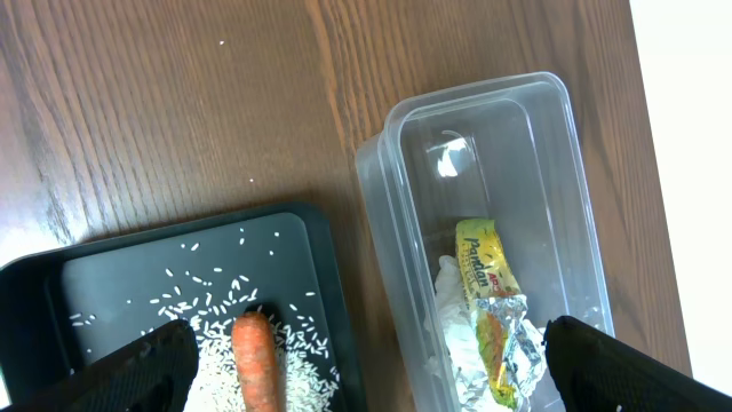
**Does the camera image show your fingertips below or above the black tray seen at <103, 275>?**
Below.

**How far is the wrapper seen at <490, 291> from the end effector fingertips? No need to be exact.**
About 23 cm.

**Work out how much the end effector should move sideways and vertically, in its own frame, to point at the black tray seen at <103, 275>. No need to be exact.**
17 cm left; 8 cm down.

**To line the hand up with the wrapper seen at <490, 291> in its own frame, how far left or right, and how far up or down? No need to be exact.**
10 cm right; 12 cm down.

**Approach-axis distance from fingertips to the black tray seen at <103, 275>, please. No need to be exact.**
About 13 cm.

